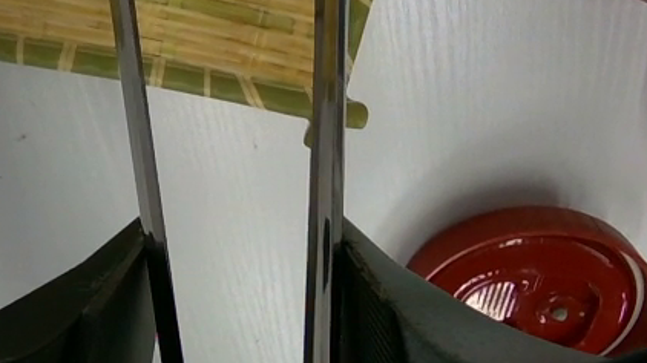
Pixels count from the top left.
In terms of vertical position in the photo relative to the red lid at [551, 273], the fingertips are further up.
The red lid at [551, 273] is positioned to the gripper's right.
